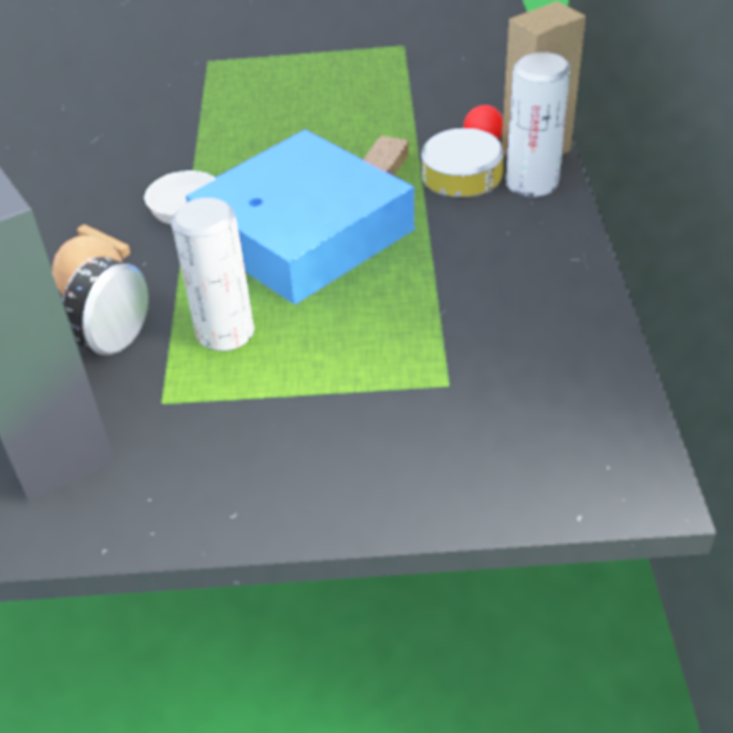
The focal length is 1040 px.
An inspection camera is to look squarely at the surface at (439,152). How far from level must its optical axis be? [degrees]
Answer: 90
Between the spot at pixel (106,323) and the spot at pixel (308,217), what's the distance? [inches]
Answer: 8.8
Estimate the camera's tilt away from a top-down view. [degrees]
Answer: 47
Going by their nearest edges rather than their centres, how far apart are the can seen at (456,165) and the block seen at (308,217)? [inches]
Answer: 2.3
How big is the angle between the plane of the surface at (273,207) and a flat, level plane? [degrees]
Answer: 0
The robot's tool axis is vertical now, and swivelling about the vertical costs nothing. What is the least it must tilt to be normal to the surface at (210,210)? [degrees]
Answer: 0
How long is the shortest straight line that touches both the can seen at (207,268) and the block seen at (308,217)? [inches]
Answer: 1.9
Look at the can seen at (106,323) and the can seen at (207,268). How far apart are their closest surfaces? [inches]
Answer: 1.8
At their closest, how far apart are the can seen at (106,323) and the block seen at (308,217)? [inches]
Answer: 4.2
